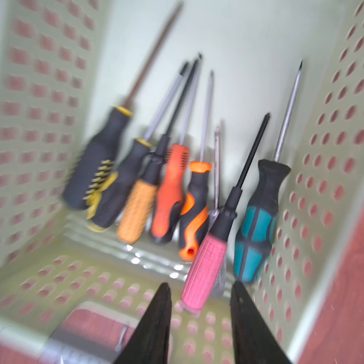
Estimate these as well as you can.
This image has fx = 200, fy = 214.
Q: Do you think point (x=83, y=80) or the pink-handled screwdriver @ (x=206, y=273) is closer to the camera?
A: pink-handled screwdriver @ (x=206, y=273)
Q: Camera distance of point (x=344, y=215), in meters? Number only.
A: 0.096
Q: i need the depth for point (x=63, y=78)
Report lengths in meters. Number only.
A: 0.167
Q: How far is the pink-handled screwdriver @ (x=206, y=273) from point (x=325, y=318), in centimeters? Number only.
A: 13.7
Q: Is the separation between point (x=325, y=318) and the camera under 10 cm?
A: No.
